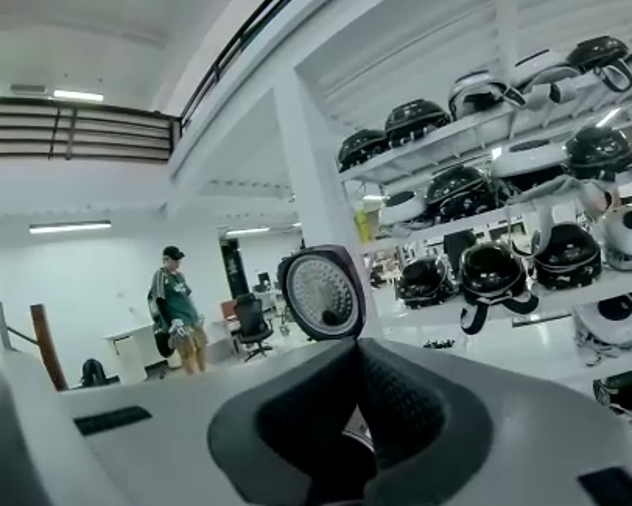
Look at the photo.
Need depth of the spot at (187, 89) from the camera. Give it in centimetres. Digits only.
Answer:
384
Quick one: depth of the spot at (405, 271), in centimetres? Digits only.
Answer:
137
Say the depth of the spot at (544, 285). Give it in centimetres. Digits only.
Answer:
80
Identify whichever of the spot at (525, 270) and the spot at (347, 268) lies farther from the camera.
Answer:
spot at (525, 270)
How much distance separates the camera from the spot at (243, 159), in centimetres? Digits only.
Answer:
299
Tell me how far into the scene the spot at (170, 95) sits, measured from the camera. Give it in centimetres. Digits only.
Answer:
390
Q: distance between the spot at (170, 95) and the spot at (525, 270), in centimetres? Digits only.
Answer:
600
